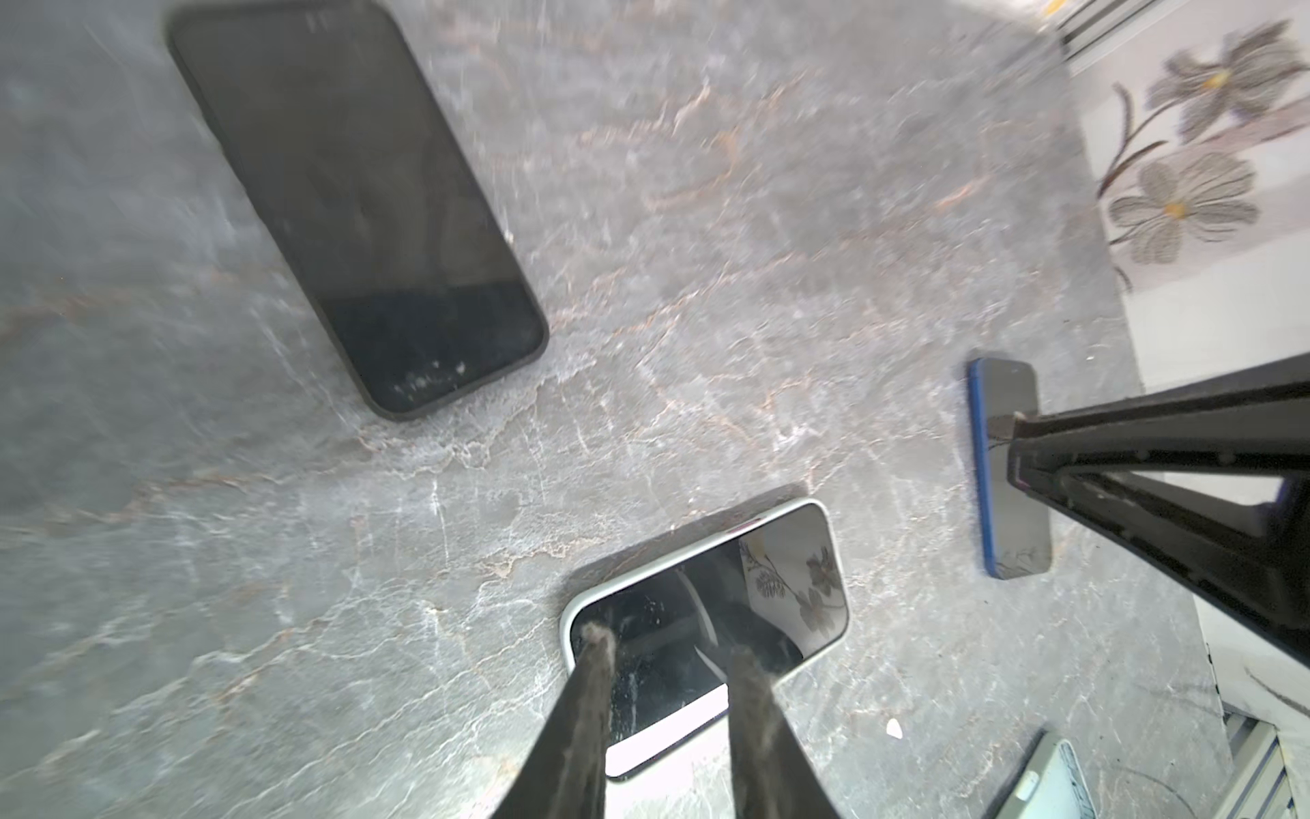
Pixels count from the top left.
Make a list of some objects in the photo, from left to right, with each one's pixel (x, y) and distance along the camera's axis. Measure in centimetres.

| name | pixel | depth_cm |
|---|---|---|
| smartphone | [334, 134] | 17.3 |
| smartphone | [770, 585] | 22.8 |

